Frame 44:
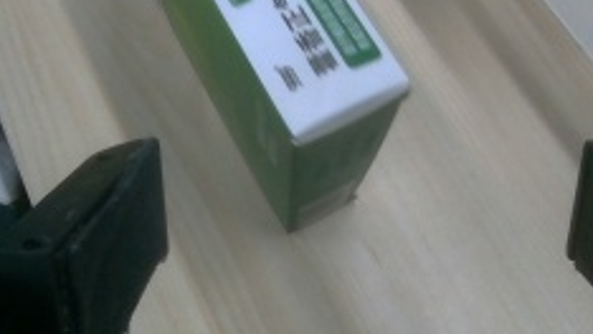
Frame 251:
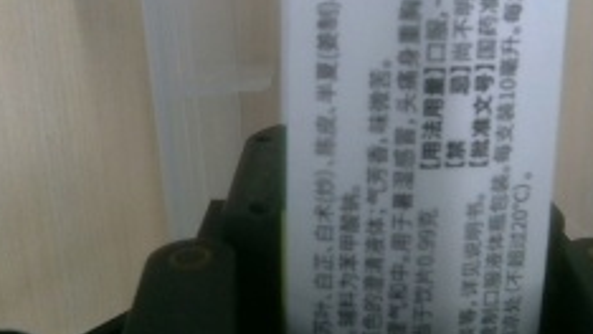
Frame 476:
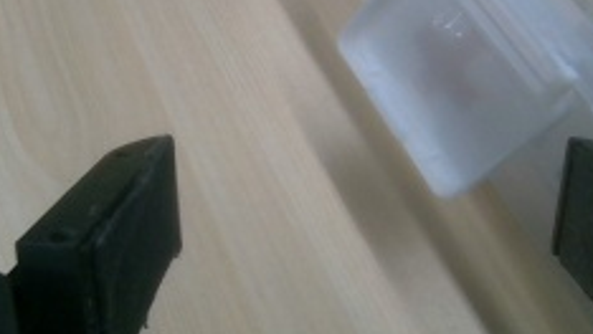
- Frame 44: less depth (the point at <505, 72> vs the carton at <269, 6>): The carton at <269, 6>.
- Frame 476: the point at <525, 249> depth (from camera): 21 centimeters.
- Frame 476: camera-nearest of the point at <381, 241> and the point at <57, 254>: The point at <57, 254>.
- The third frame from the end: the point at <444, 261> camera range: 19 centimeters.
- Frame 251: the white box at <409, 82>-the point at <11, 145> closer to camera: The white box at <409, 82>.
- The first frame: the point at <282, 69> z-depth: 11 centimeters.
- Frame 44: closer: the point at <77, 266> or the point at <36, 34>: The point at <77, 266>.
